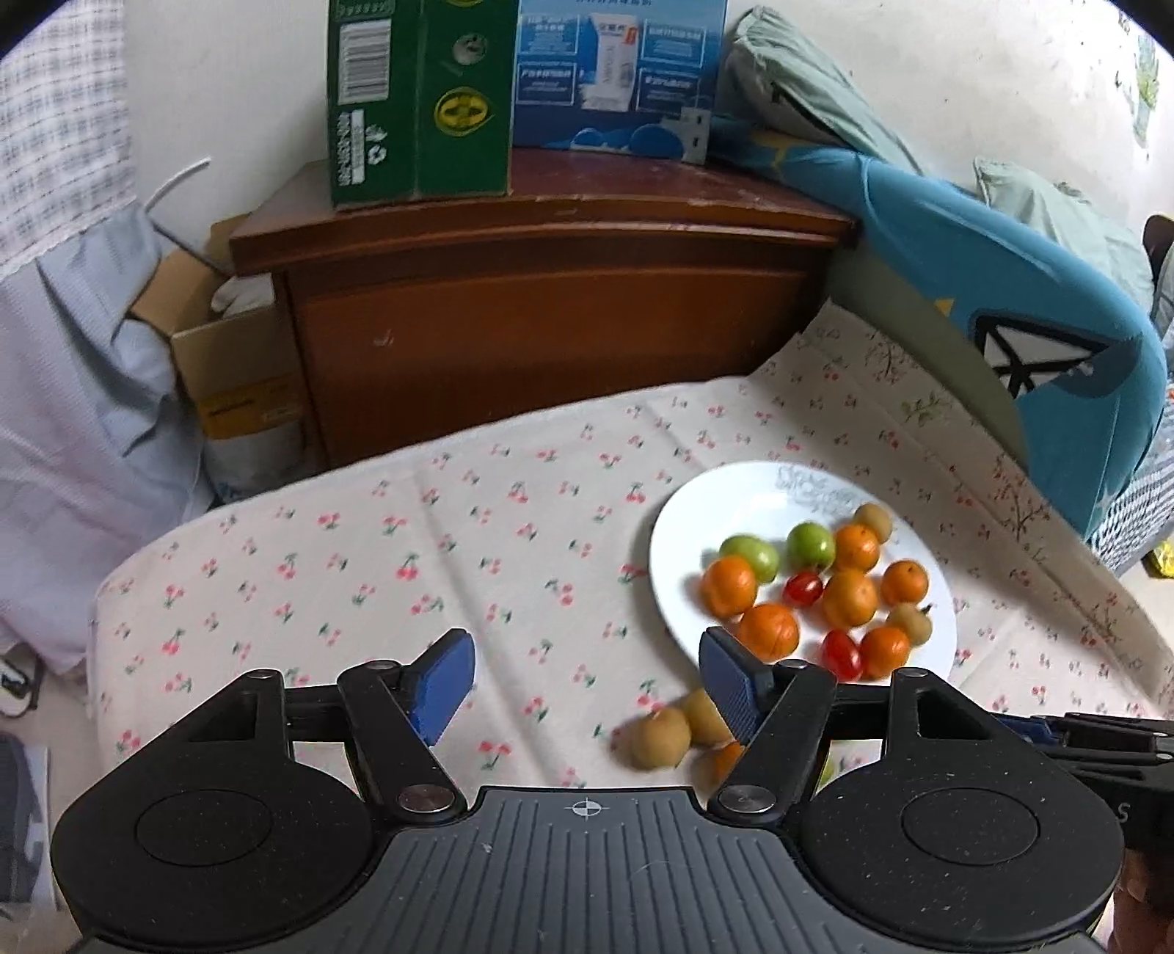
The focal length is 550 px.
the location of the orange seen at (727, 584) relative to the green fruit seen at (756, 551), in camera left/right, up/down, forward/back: 2.2 cm left, 1.5 cm down and 2.2 cm back
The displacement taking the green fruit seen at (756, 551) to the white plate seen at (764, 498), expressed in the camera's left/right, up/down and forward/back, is 2.5 cm right, 3.1 cm up and 6.1 cm forward.
